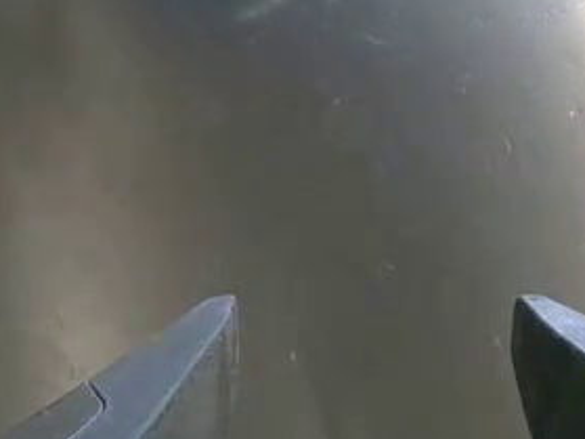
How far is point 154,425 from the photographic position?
0.217ft

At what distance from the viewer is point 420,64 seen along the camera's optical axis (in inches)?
17.74

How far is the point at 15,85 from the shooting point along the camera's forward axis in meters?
0.407

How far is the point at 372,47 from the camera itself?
449 mm

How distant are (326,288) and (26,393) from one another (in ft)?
0.552

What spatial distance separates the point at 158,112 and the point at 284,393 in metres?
0.181

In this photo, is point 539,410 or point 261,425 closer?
point 539,410

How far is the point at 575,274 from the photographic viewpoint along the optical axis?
420 millimetres

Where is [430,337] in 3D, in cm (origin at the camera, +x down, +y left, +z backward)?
(6.8, -8.1, -39.6)

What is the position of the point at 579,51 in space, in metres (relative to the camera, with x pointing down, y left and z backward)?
(-0.119, -0.204, -0.472)

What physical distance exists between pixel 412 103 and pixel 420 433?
0.204 metres

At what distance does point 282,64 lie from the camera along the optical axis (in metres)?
0.436

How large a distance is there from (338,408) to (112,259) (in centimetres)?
15.0

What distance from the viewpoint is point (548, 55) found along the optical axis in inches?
18.40

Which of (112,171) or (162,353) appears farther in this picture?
(112,171)

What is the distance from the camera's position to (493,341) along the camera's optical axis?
400 mm

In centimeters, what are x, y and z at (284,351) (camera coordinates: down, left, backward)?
(7.3, 0.4, -38.3)

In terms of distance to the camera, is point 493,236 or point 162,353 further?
point 493,236

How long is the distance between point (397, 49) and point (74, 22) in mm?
205

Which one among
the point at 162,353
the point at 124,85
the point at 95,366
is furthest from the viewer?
the point at 124,85

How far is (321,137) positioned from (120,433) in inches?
14.51

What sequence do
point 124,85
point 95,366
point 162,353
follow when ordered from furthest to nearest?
point 124,85 → point 95,366 → point 162,353

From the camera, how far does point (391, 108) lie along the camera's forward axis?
0.437 m
